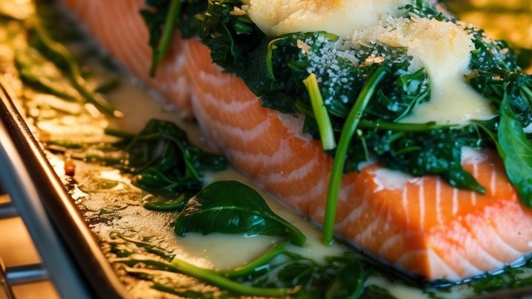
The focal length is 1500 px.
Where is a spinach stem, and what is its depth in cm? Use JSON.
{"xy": [345, 149], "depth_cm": 54.2}
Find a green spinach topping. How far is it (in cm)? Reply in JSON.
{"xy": [361, 73], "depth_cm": 55.2}
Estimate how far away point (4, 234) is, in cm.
63.4
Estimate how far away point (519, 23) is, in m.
0.76
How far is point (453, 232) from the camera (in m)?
0.54
